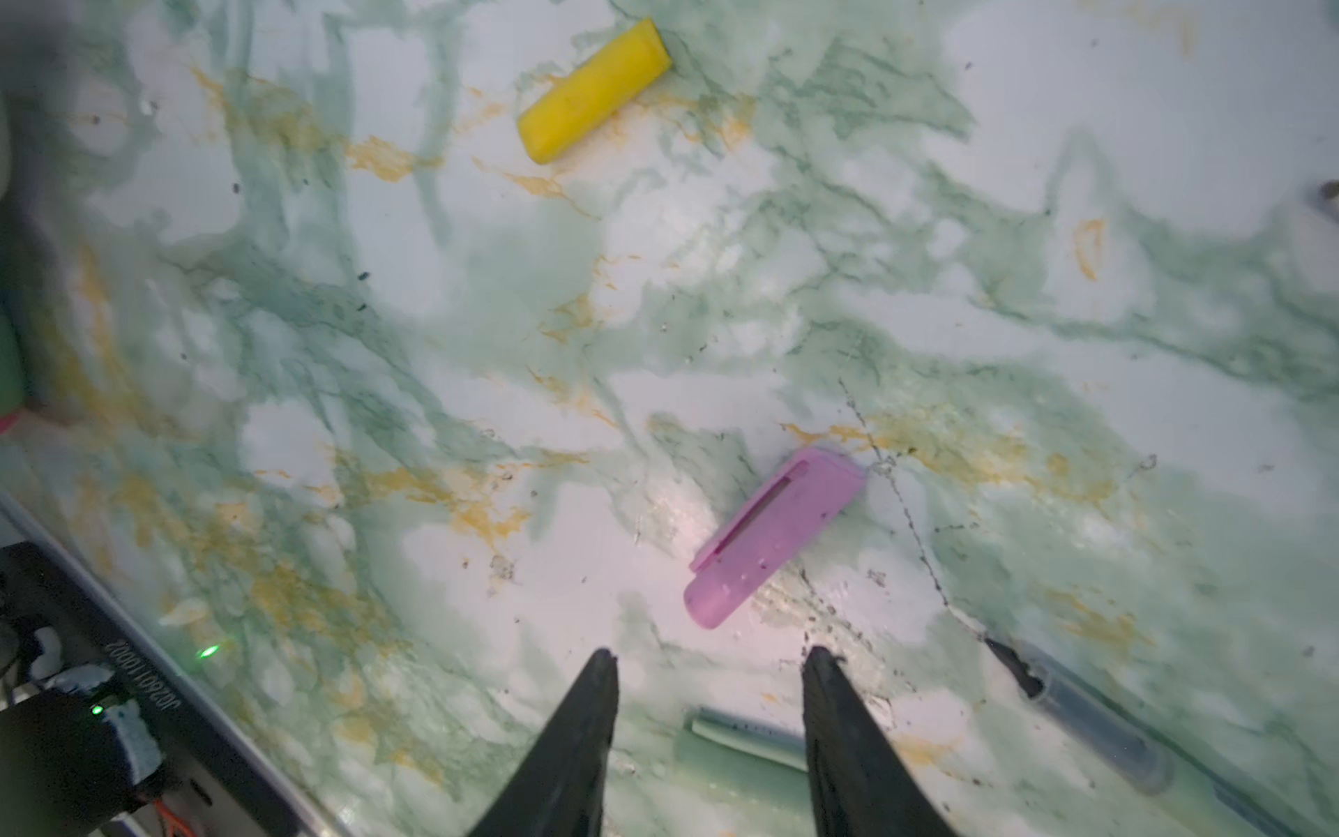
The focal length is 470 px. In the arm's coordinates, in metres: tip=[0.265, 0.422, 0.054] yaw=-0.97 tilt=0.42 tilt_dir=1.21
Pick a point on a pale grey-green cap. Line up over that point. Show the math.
Pale grey-green cap: pixel (747, 740)
Spot straight below the gripper: (726, 599)
Error right in the picture ≈ 0.006 m
Error up in the picture ≈ -0.045 m
Picture right, in the arm's axes = (cos(yaw), sin(yaw)) = (cos(-0.97), sin(-0.97)) = (0.565, -0.825)
Picture up, in the arm's axes = (-sin(yaw), cos(yaw)) = (0.825, 0.565)
Move = error right · picture right + error up · picture up = 0.006 · (0.565, -0.825) + (-0.045) · (0.825, 0.565) = (-0.034, -0.030) m
New position = tip + move = (0.265, 0.422) + (-0.034, -0.030) = (0.231, 0.392) m
Distance to move = √((-0.034)² + (-0.030)²) = 0.045 m
Lined up before the move (within 0.02 m)? 0.045 ≥ 0.02, so no
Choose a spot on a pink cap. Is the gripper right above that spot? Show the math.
Pink cap: pixel (775, 536)
Spot straight below the gripper: (726, 599)
Error right in the picture ≈ 0.012 m
Error up in the picture ≈ 0.018 m
Picture right, in the arm's axes = (cos(yaw), sin(yaw)) = (cos(-0.97), sin(-0.97)) = (0.565, -0.825)
Picture up, in the arm's axes = (-sin(yaw), cos(yaw)) = (0.825, 0.565)
Move = error right · picture right + error up · picture up = 0.012 · (0.565, -0.825) + 0.018 · (0.825, 0.565) = (0.022, 0.000) m
New position = tip + move = (0.265, 0.422) + (0.022, 0.000) = (0.287, 0.422) m
Distance to move = √(0.022² + 0.000²) = 0.022 m
Lined up (within 0.02 m)? 0.022 ≥ 0.02, so no
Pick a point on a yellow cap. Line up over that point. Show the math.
Yellow cap: pixel (593, 88)
Spot straight below the gripper: (726, 599)
Error right in the picture ≈ -0.035 m
Error up in the picture ≈ 0.122 m
Picture right, in the arm's axes = (cos(yaw), sin(yaw)) = (cos(-0.97), sin(-0.97)) = (0.565, -0.825)
Picture up, in the arm's axes = (-sin(yaw), cos(yaw)) = (0.825, 0.565)
Move = error right · picture right + error up · picture up = -0.035 · (0.565, -0.825) + 0.122 · (0.825, 0.565) = (0.081, 0.098) m
New position = tip + move = (0.265, 0.422) + (0.081, 0.098) = (0.346, 0.520) m
Distance to move = √(0.081² + 0.098²) = 0.127 m
Lined up before the move (within 0.02 m)? 0.127 ≥ 0.02, so no
